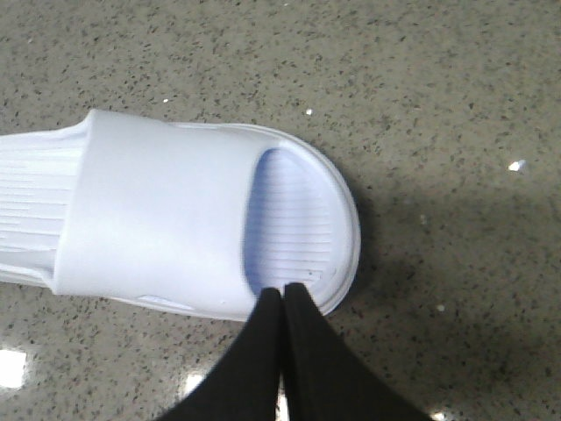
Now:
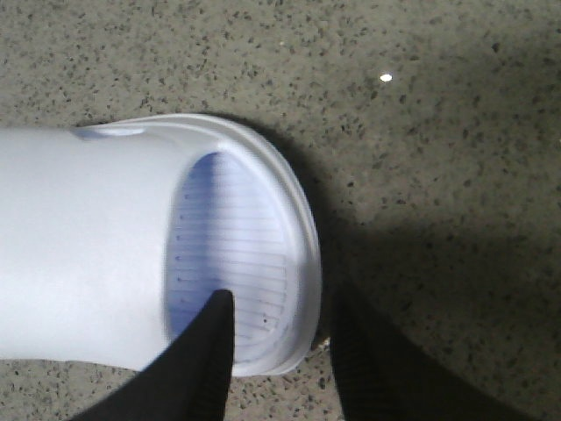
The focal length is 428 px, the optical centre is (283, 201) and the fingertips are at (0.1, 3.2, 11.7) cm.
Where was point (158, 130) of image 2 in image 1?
[229, 128]
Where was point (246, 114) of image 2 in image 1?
[288, 132]
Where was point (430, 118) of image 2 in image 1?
[428, 147]
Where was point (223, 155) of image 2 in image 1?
[279, 153]
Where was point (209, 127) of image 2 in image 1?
[269, 132]
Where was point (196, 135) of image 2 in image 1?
[262, 135]
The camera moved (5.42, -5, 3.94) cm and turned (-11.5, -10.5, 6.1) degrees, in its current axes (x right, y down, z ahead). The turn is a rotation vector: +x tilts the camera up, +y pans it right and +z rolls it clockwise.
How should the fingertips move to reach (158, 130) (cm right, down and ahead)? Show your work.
Same point in image 1: (229, 128)
Lens distortion: small
Without the rotation = (229, 128) rotated by (11.5, 10.5, -6.1) degrees = (295, 38)
Parallax in x = 295 - 158 = 137 px
Pixels from centre = 295 - 283 = 12 px
Depth = (focal length · move right - pixels from centre · move ahead) / parallax = (428 · 5.42 - 12 · 3.94) / 137 = (2319.76 - 47.28) / 137 = 2272.48 / 137 = 16.6 cm
Right of the camera = (x - centre x) · depth / focal length = (158 - 283) · 16.6 / 428 = -4.8 cm
Down from the camera = (y - centre y) · depth / focal length = (130 - 201) · 16.6 / 428 = -2.8 cm
Offset = (right, down, depth) - fingertips = (-4.8, -2.8, 16.6) - (0.1, 3.2, 11.7) = (-4.9, -6.0, 4.9) cm
Between the fingers? no
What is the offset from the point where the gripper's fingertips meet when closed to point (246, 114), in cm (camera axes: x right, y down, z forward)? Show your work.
Same point in image 1: (288, 132)
Lens distortion: small
Without the rotation = (288, 132) rotated by (11.5, 10.5, -6.1) degrees = (357, 33)
Parallax in x = 357 - 246 = 111 px
Pixels from centre = 357 - 283 = 74 px
Depth = (focal length · move right - pixels from centre · move ahead) / parallax = (428 · 5.42 - 74 · 3.94) / 111 = (2319.76 - 291.56) / 111 = 2028.2 / 111 = 18.3 cm
Right of the camera = (x - centre x) · depth / focal length = (246 - 283) · 18.3 / 428 = -1.6 cm
Down from the camera = (y - centre y) · depth / focal length = (114 - 201) · 18.3 / 428 = -3.7 cm
Offset = (right, down, depth) - fingertips = (-1.6, -3.7, 18.3) - (0.1, 3.2, 11.7) = (-1.7, -6.9, 6.6) cm
Between the fingers? no
